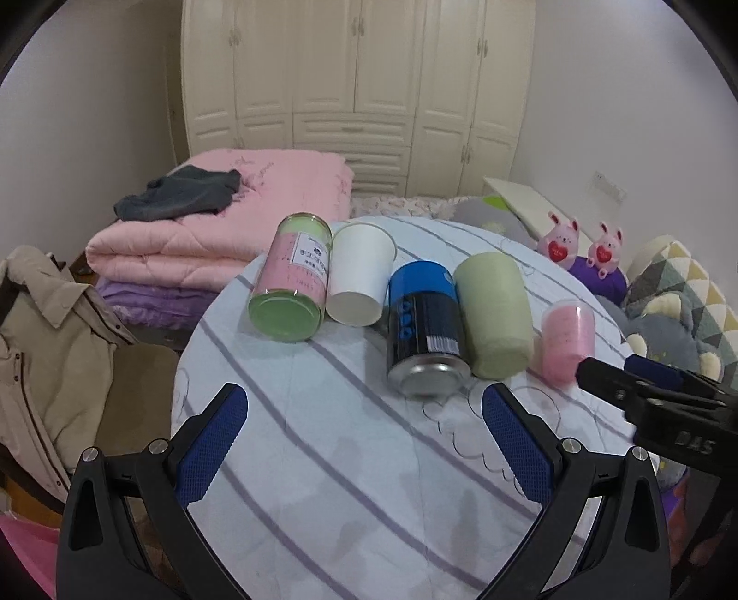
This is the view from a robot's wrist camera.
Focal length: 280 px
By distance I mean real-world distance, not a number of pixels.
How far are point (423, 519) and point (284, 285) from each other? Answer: About 20.6 cm.
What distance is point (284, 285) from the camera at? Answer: Somewhere near 22.4 cm.
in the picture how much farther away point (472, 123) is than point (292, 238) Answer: My estimate is 127.2 cm.
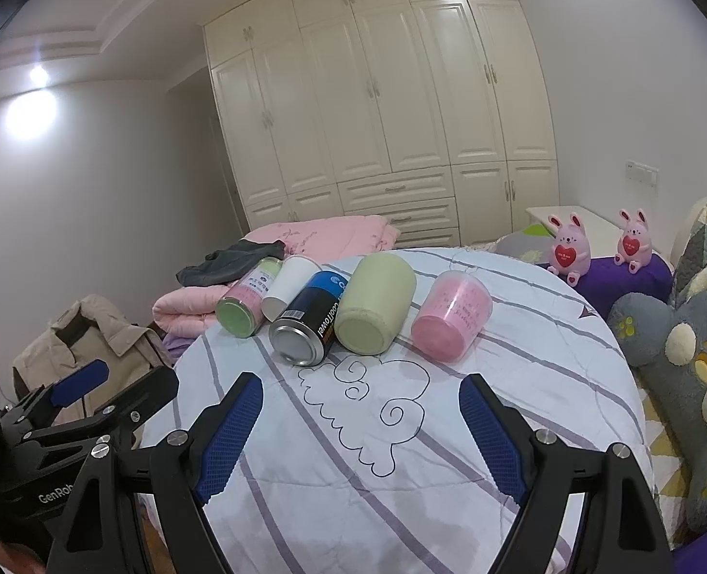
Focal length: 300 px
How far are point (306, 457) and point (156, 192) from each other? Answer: About 316.2 cm.
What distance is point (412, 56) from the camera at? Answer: Somewhere near 148.3 cm.
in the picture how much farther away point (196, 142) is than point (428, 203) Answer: My estimate is 96.0 cm.
